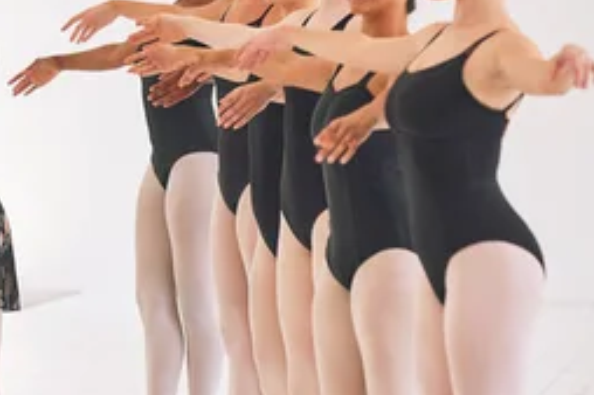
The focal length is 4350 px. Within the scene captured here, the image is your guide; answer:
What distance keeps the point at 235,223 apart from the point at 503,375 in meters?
4.08

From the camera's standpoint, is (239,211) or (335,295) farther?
(239,211)

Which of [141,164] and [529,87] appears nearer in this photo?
[529,87]

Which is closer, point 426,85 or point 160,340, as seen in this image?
point 426,85

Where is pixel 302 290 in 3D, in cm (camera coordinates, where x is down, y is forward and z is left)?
(20, 949, -1)

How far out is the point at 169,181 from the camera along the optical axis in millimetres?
12045

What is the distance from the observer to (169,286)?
12.4 metres

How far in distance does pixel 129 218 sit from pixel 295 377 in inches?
531

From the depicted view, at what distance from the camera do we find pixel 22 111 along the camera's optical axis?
23173 mm

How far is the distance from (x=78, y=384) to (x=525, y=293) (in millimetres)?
10054

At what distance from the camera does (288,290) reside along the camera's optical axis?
953cm

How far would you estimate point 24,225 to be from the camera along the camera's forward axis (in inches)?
920

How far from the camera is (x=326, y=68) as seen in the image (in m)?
8.98

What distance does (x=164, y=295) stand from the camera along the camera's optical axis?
12368 millimetres

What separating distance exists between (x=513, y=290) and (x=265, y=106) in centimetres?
304

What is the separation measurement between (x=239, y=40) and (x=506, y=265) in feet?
8.76

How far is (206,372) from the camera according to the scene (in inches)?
478

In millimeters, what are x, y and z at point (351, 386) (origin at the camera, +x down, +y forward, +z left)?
(376, 8629, -109)

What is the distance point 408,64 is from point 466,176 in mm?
508

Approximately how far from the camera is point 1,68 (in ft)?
76.1

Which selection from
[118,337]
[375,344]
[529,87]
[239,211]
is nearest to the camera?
[529,87]

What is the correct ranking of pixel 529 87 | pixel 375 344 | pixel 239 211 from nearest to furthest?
pixel 529 87 < pixel 375 344 < pixel 239 211

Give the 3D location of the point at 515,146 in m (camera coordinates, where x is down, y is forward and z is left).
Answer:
(-0.26, 22.08, -1.11)
